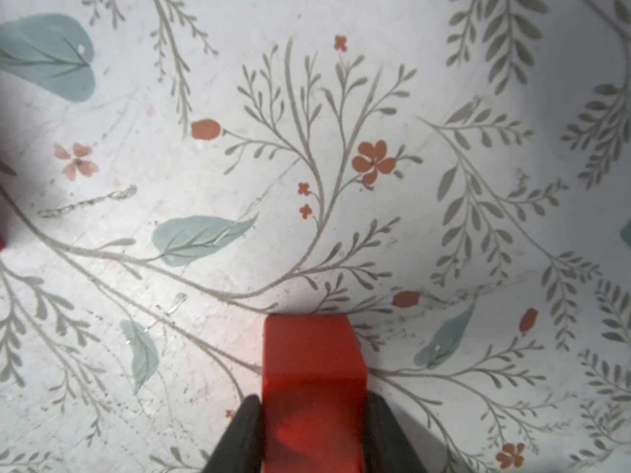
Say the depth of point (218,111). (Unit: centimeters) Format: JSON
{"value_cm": 9.4}
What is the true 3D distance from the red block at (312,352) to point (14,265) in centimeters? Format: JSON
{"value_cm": 9.5}
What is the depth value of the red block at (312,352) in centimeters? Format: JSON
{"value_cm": 9.4}
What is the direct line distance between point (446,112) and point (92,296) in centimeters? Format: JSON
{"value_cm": 12.6}
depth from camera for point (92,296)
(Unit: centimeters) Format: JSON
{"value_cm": 10.6}
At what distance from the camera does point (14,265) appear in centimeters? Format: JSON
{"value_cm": 10.0}
